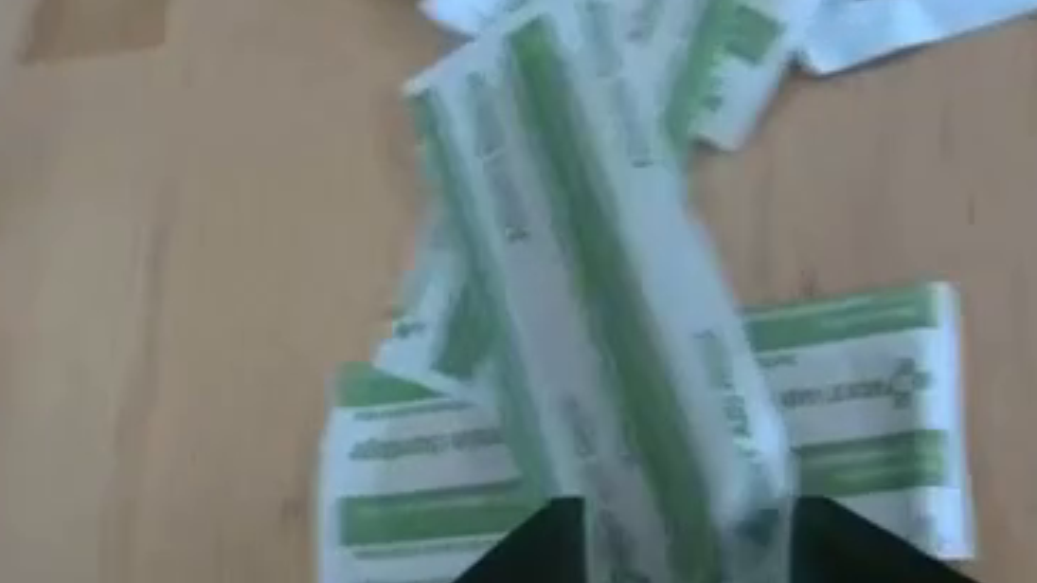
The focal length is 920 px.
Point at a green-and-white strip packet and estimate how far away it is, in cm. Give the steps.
Location: (643, 430)
Opposite edges: (498, 363), (720, 275)
Size in the image = sqrt((720 - 498)^2 + (363 - 275)^2) = 239 px
Real size ≈ 3.3 cm
Distance from the camera = focal length * real size / size in the image = 920 * 3.3 / 239 = 12.7 cm
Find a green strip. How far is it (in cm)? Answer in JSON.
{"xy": [581, 197], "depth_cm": 13.1}
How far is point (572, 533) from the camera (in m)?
0.094
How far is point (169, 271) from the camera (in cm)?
14.9
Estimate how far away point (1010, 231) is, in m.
0.119
